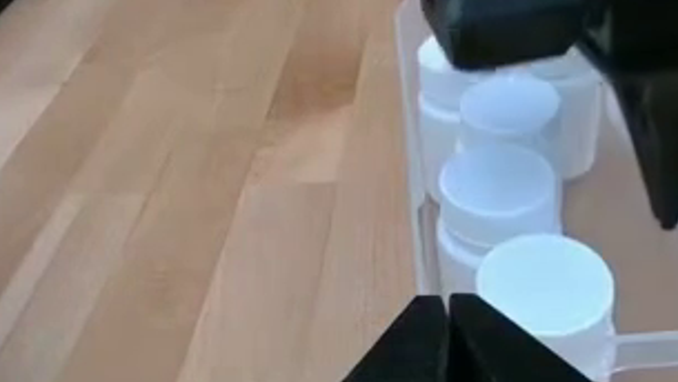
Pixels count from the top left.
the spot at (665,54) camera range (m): 0.194
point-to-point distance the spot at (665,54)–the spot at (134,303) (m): 0.224
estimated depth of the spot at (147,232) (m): 0.339
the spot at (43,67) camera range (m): 0.482
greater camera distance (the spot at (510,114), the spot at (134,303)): spot at (134,303)
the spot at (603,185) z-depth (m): 0.325
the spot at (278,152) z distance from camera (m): 0.376
